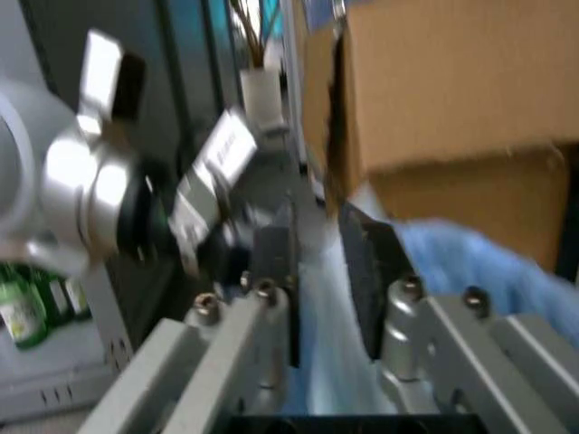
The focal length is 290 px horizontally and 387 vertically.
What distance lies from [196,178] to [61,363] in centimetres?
70.6

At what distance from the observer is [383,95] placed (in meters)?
0.379

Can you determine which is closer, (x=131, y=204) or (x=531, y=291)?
(x=531, y=291)

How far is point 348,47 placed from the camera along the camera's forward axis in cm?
38.5

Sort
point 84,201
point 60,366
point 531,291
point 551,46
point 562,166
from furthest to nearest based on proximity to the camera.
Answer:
point 60,366 → point 562,166 → point 551,46 → point 84,201 → point 531,291

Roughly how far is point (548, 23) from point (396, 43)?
0.587 feet

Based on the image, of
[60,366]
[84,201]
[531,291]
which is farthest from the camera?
[60,366]

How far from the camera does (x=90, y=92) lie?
8.54 inches

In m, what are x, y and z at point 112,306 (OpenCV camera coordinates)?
(-0.353, 0.130, 0.589)

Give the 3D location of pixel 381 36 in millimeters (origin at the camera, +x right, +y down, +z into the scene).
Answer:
(120, -176, 374)

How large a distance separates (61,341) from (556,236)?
3.454ft

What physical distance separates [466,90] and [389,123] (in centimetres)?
9.8

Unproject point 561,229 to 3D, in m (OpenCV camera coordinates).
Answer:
(0.445, 0.011, 0.473)

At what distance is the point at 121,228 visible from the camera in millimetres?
219

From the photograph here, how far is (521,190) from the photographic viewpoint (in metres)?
0.456

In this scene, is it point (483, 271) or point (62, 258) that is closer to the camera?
point (483, 271)

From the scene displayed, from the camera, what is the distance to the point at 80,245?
9.13 inches

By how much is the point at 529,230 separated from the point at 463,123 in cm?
22.5

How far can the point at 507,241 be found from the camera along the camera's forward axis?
1.569ft

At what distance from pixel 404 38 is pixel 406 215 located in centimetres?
20.3

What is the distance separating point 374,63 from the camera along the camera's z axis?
0.377m

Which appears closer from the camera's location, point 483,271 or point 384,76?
point 483,271

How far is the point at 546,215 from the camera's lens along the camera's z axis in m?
0.465
